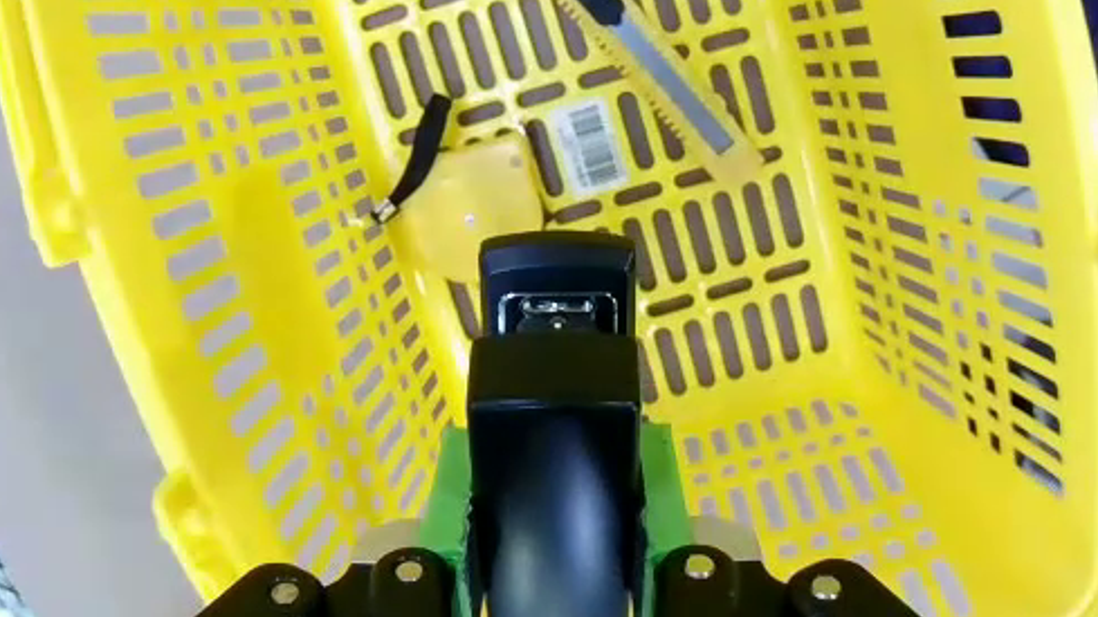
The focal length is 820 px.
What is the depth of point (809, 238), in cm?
35.4
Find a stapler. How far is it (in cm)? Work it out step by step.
Position in the image: (551, 499)
Endpoints: (470, 483), (643, 483)
Apparent size = 643 - 470 = 173 px
Actual size: about 2.6 cm
Distance = focal length * actual size / apparent size = 820 * 2.6 / 173 = 12.3 cm
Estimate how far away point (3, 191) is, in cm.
37.6
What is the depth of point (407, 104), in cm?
35.1
